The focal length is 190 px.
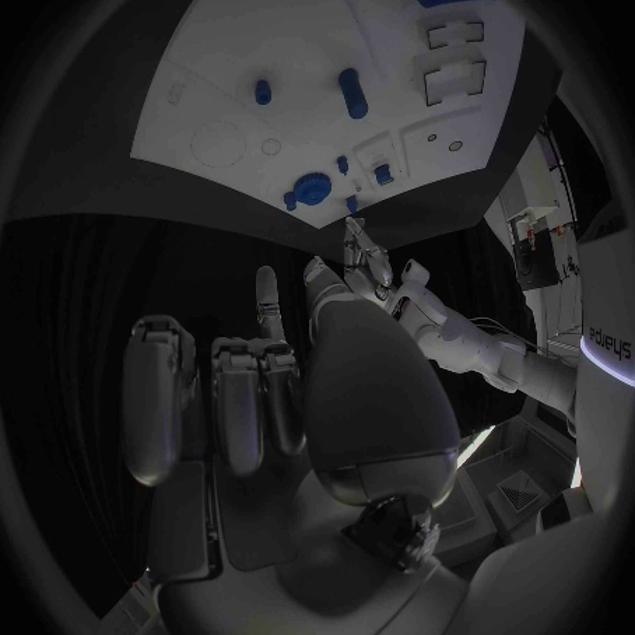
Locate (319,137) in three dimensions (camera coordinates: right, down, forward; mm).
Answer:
(4, -171, 186)

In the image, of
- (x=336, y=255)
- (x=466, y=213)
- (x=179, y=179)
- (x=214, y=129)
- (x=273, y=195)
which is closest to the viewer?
(x=214, y=129)

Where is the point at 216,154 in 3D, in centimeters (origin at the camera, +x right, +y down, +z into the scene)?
(-11.6, -15.3, 16.8)

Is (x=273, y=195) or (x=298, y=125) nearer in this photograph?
(x=298, y=125)

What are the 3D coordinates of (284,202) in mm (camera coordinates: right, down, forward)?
(-53, -153, 286)

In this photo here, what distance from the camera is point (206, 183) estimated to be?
0.679 ft

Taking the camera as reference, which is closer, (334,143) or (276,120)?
(276,120)

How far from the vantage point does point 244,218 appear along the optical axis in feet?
1.07

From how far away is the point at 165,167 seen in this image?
0.493ft

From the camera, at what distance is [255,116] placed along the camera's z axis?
5.52 inches

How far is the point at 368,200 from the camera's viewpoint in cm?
34.7

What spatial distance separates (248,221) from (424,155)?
326 millimetres

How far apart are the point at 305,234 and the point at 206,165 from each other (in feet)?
1.01

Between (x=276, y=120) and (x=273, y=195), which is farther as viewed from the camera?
(x=273, y=195)

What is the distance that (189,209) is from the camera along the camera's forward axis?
241mm

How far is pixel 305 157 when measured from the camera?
0.702ft

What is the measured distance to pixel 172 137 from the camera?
0.402 feet

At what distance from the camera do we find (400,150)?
0.21m

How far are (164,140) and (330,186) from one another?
0.758 feet

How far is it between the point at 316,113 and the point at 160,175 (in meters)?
0.19

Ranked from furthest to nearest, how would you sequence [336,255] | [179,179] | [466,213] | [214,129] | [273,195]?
[336,255] > [466,213] > [273,195] > [179,179] > [214,129]

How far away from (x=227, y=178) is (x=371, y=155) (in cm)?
20.0

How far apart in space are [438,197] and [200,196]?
476mm
